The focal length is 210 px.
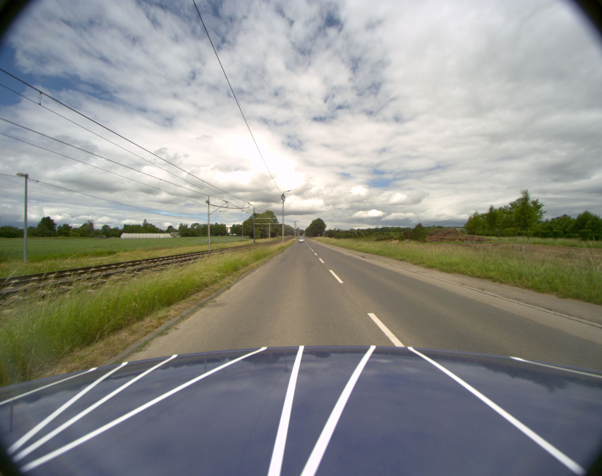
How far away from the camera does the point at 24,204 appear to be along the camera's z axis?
505 inches

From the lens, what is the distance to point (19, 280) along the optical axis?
9.09 m

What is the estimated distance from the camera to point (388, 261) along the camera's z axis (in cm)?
1477

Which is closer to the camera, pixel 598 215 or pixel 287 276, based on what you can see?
pixel 287 276

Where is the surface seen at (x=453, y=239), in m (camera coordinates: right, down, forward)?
(31.43, -0.25, 43.98)

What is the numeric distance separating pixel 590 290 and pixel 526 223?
13368 mm

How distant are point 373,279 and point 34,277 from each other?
15.1 meters

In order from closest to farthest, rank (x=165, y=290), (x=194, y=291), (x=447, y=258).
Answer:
(x=165, y=290) → (x=194, y=291) → (x=447, y=258)

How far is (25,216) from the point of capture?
507 inches

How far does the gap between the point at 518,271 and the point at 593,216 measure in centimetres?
5817

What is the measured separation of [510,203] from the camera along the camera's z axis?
23.3 meters

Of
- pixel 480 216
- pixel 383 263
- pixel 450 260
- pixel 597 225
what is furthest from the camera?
pixel 597 225

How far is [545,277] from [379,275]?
507 centimetres

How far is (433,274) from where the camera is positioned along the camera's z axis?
9.71 metres

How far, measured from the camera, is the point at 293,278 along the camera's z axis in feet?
29.6

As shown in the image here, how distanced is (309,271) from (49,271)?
15.2 m

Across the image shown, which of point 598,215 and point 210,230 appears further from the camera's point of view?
point 598,215

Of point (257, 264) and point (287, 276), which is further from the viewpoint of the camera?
point (257, 264)

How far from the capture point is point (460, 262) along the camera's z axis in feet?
34.7

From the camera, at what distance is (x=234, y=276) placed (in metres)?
8.82

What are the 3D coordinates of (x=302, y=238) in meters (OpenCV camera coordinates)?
(-0.02, -0.49, 72.03)

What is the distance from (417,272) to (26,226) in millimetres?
22687

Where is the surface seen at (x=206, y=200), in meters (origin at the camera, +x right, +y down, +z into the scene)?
(-14.77, -6.19, 32.72)
